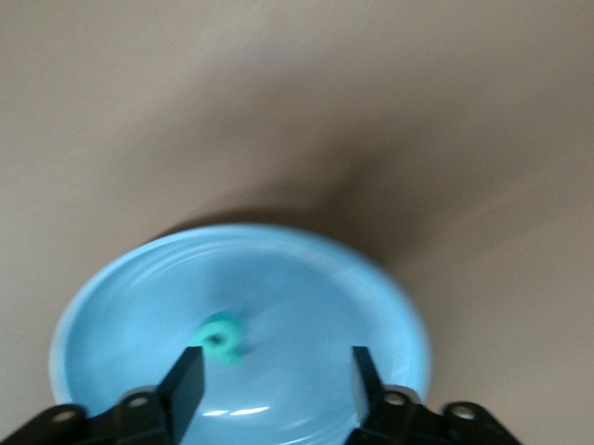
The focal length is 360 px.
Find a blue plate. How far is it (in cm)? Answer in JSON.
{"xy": [306, 298], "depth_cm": 19.1}
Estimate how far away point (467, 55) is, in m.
0.156
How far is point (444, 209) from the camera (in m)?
0.183
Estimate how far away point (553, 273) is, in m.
0.201
